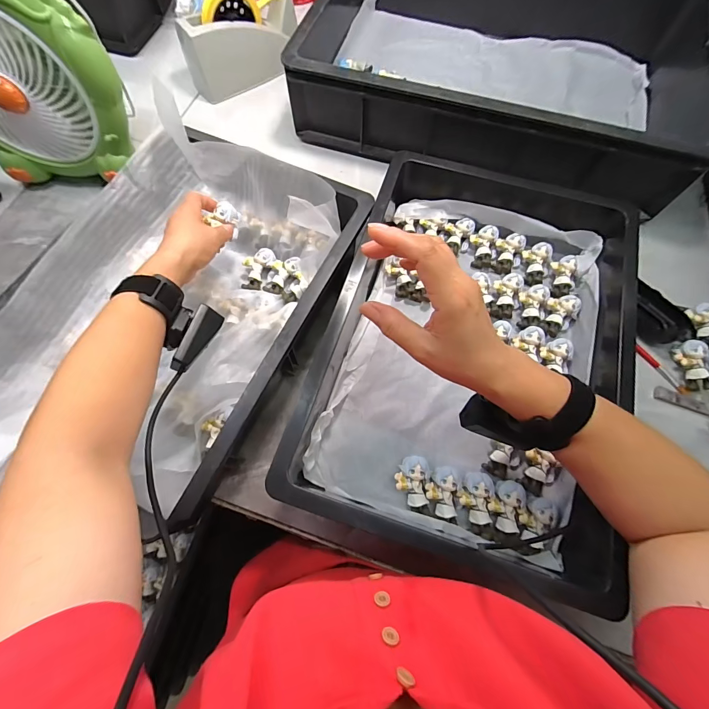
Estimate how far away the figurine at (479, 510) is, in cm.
37.3
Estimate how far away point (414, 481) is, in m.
0.368
